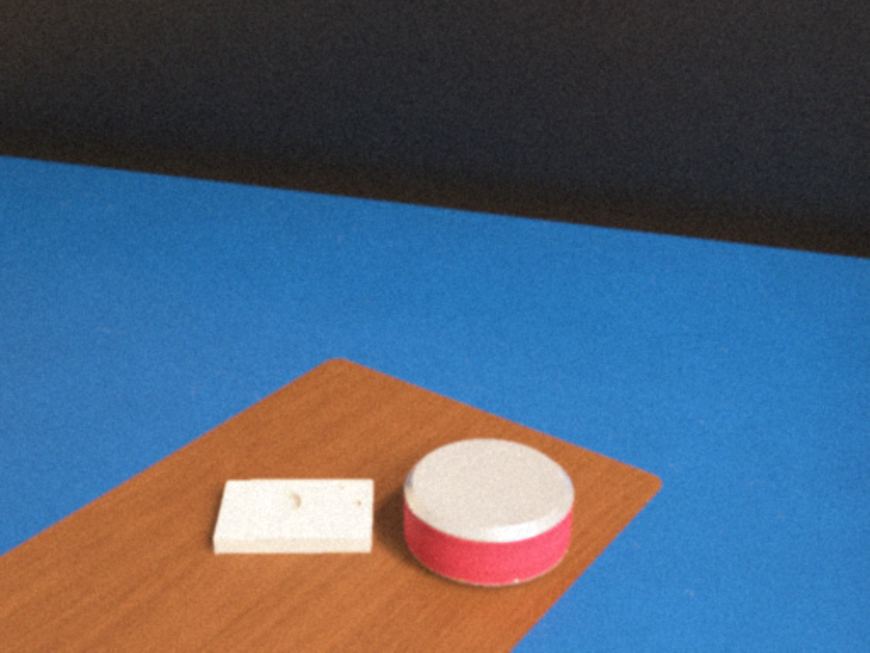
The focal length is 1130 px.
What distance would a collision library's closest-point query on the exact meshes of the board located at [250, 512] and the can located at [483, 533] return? 17 millimetres
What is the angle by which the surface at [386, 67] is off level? 90°
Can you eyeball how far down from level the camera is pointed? 27°
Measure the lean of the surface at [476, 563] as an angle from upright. 0°
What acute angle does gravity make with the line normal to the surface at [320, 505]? 0°
